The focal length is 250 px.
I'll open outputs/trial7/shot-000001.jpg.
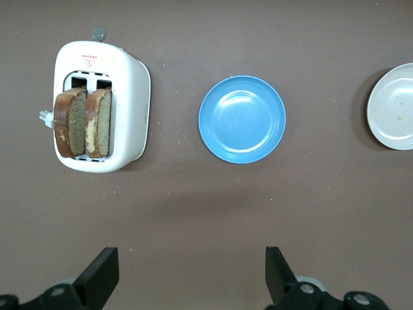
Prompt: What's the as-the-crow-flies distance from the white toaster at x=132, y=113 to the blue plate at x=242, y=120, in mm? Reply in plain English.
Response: approx 257 millimetres

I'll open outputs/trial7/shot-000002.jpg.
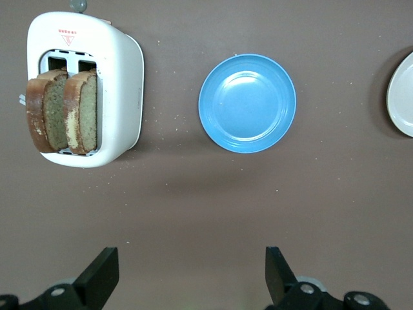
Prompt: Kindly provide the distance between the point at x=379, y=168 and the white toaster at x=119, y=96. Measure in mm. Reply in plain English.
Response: About 583 millimetres.

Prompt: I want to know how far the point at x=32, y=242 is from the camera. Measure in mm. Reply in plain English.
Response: Approximately 602 millimetres.

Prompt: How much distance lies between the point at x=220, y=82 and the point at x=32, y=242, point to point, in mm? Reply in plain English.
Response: I get 587 millimetres.

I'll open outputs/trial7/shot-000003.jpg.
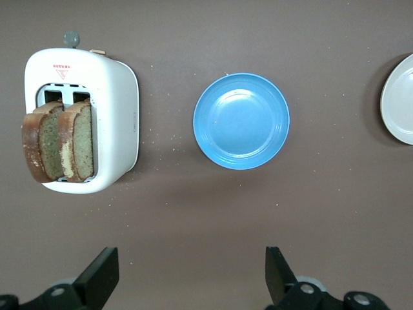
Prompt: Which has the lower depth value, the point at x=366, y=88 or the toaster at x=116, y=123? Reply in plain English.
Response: The toaster at x=116, y=123 is closest.

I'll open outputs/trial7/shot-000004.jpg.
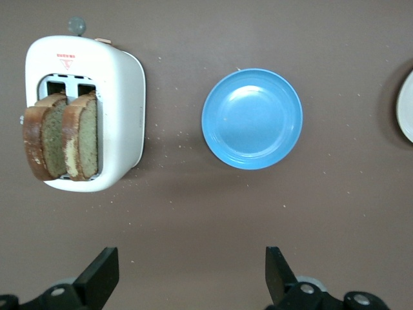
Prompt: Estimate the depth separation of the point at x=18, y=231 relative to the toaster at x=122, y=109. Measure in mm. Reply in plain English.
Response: 206 millimetres more distance.

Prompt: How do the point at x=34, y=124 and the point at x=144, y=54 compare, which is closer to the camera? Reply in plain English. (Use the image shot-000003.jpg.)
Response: The point at x=34, y=124 is closer.

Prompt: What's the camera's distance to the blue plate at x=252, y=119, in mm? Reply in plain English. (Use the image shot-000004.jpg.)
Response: About 508 millimetres from the camera.

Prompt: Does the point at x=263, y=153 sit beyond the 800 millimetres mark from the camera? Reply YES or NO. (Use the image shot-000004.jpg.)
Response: NO.

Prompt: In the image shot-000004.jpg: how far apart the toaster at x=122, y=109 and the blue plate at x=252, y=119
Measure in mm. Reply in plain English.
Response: Estimated: 260 millimetres.

